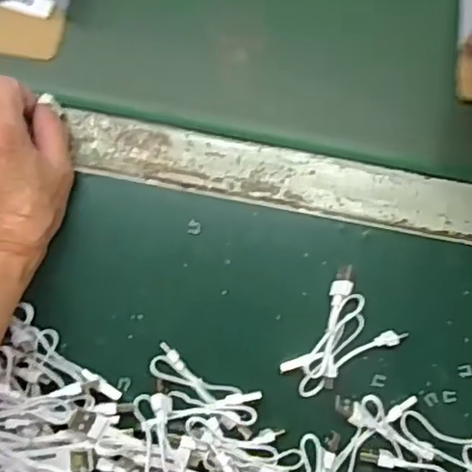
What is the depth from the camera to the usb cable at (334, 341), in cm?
39.5
